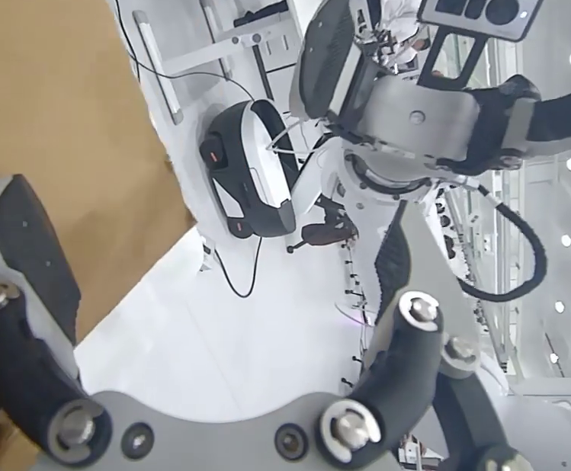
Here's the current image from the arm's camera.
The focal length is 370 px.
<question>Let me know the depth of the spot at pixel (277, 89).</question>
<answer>2.725m.</answer>
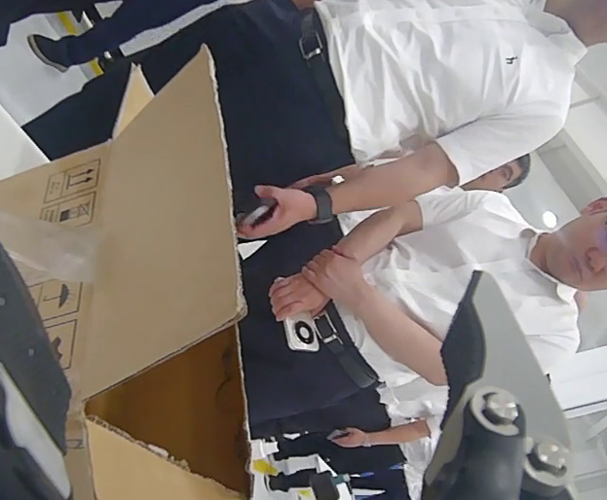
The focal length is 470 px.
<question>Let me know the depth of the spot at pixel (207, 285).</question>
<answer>0.215m.</answer>
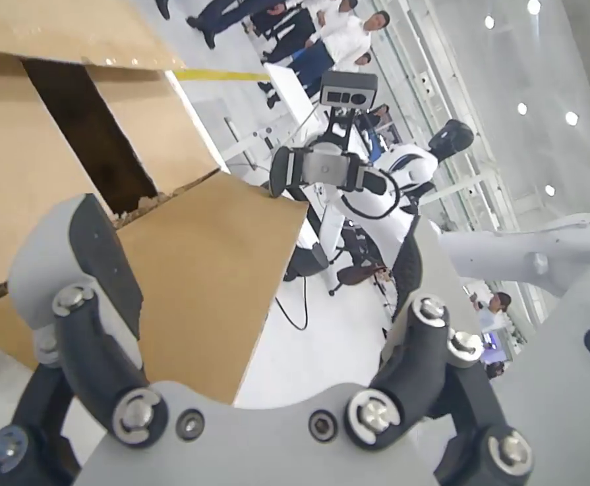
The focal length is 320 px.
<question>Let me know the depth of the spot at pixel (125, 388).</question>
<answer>0.063m.</answer>
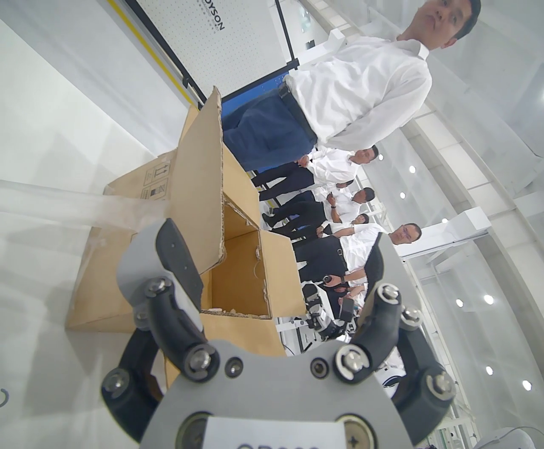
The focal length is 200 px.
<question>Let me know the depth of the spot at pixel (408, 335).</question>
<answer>0.073m.</answer>
